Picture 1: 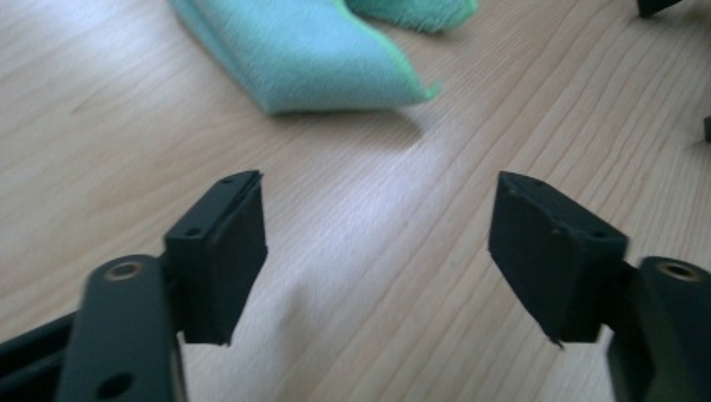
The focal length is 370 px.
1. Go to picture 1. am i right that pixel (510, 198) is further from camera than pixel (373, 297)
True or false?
false
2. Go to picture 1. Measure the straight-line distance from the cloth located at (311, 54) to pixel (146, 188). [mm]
94 millimeters
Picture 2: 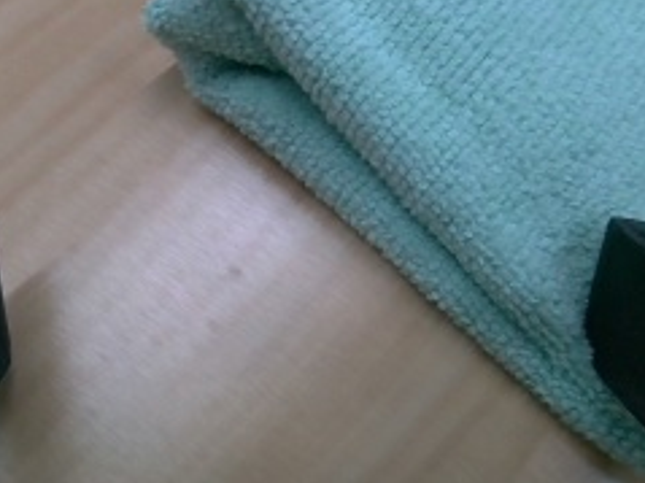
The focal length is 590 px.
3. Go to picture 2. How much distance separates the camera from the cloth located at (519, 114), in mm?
92 millimeters
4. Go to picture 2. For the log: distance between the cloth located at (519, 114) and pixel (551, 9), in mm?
21 millimeters
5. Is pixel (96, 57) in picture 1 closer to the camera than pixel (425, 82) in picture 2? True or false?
false
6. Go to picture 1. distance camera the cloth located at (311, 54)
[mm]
158 millimeters
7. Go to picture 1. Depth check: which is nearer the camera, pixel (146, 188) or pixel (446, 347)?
pixel (446, 347)
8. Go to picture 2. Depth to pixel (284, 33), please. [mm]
88 millimeters
